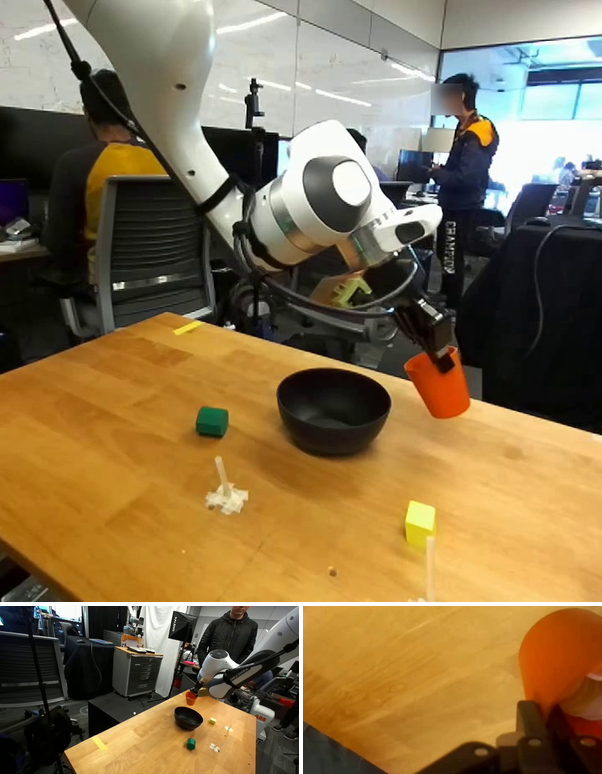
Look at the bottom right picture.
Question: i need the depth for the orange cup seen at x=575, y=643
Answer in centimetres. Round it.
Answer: 16 cm

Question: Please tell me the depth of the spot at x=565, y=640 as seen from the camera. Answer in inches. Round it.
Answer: 7 in

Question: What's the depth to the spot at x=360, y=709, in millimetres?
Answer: 510 mm

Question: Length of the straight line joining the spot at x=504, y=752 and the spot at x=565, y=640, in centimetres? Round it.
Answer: 7 cm

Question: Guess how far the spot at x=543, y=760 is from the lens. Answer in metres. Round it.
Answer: 0.12 m

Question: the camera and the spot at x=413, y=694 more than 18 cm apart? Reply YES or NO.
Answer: YES

